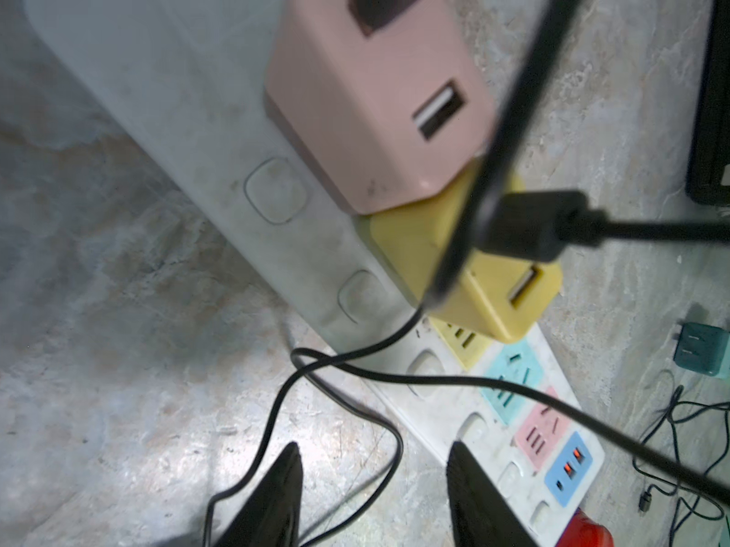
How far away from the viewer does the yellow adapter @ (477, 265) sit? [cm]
approximately 6.6 centimeters
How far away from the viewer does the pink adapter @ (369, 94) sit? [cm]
approximately 5.1 centimeters
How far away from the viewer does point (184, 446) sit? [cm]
approximately 11.6 centimeters
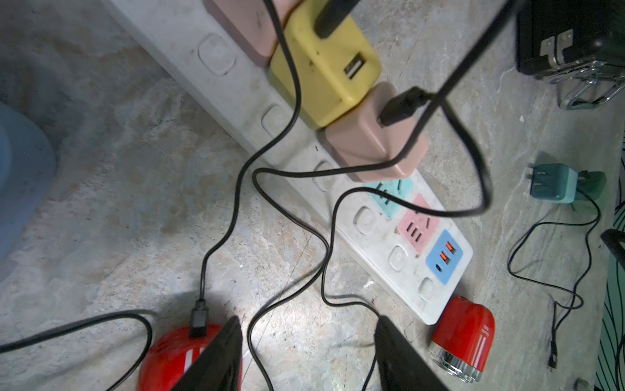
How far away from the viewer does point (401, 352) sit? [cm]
approximately 7.0 centimeters
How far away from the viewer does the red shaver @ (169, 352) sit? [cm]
approximately 11.6 centimeters
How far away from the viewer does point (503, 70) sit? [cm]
approximately 24.6 centimeters
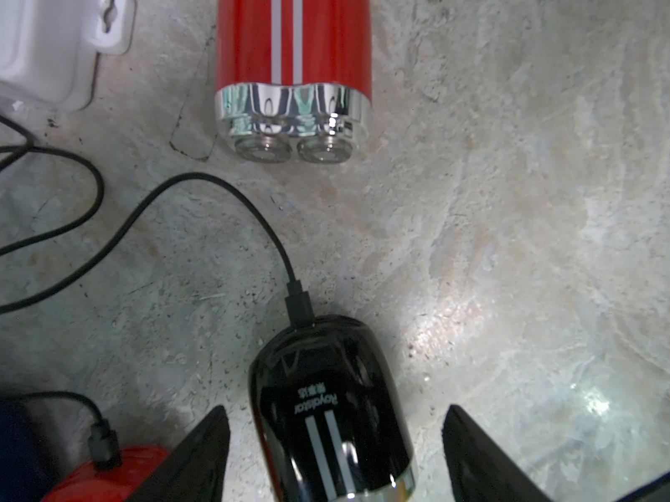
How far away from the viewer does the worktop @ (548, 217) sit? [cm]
approximately 12.6 centimeters
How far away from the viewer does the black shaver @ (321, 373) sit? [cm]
approximately 9.3 centimeters
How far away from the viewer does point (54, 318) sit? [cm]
approximately 12.8 centimeters
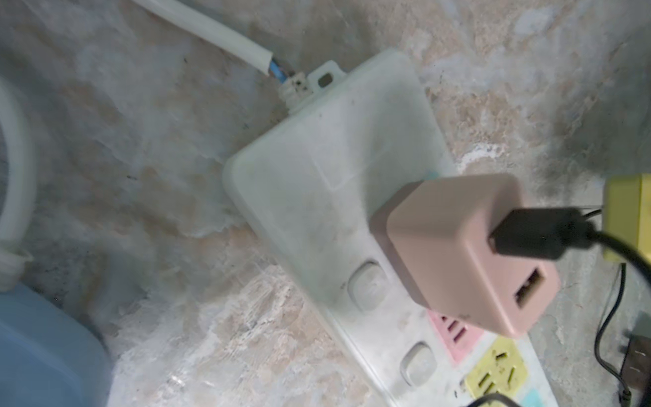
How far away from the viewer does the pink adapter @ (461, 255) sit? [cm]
approximately 8.2 centimeters
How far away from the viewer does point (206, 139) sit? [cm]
approximately 12.7 centimeters
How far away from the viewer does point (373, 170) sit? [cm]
approximately 12.2 centimeters
